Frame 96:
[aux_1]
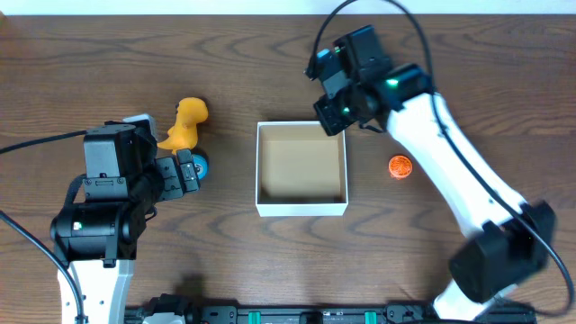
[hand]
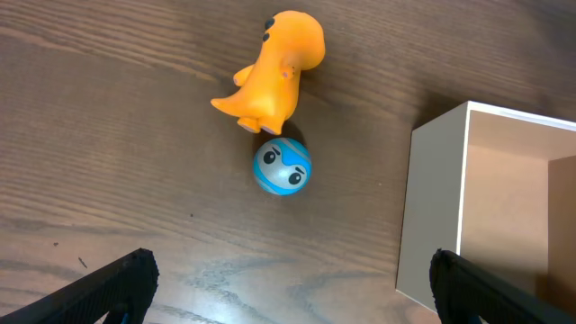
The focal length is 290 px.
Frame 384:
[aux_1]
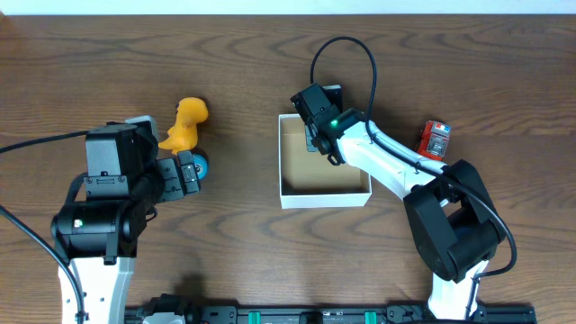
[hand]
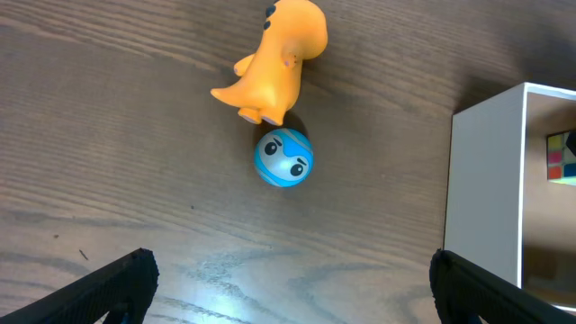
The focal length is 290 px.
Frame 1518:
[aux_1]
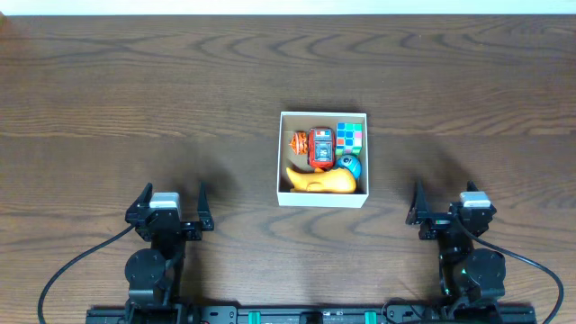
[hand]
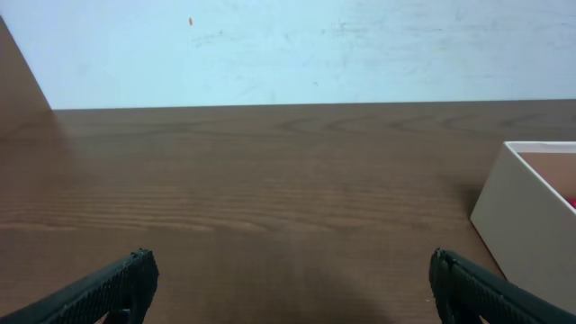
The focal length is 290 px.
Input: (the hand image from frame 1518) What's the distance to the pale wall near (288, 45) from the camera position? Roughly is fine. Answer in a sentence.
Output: It's 21 inches away.
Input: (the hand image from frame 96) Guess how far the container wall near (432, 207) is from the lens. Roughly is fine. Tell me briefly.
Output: 11 inches.
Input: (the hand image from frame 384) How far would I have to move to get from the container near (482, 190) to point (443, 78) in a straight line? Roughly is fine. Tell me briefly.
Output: roughly 6 inches
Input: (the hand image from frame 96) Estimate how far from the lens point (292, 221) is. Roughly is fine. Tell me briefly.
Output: Somewhere near 13 inches.
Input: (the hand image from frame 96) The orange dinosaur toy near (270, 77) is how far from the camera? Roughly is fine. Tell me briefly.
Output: Maybe 11 inches.
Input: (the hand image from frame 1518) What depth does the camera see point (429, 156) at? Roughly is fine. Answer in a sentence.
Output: Point (429, 156) sits about 17 inches away.
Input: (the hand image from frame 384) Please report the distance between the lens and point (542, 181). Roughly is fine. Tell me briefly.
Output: 14 inches or so.
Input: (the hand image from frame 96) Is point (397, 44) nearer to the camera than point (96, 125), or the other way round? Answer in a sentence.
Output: The closer one is point (96, 125).
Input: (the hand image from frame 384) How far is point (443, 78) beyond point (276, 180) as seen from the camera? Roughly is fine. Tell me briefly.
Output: 3 inches, approximately.
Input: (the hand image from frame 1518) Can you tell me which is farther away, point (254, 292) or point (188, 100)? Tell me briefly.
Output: Point (188, 100), I'd say.
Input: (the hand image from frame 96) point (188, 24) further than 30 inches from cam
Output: No
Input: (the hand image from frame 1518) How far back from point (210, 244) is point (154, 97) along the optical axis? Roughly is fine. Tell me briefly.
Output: by 12 inches
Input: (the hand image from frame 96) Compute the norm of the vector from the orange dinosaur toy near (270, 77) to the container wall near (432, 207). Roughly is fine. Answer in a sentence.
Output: They're about 8 inches apart.
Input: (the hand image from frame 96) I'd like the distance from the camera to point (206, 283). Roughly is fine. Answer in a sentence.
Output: It's about 12 inches away.
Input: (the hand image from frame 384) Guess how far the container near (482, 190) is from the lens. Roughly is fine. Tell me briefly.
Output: Approximately 11 inches.
